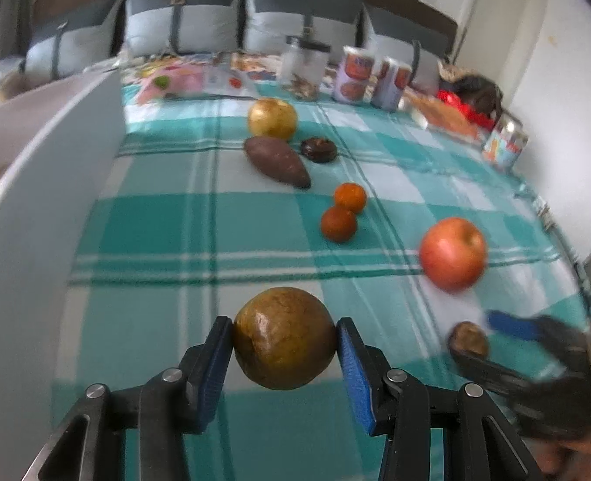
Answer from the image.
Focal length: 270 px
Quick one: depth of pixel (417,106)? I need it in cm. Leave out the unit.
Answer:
52.9
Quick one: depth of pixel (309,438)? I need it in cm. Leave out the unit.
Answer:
12.8
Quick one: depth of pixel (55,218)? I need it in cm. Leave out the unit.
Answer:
14.0
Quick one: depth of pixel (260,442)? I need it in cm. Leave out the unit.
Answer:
12.2
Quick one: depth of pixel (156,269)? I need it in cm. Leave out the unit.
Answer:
18.1
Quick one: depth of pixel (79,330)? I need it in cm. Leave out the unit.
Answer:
13.5
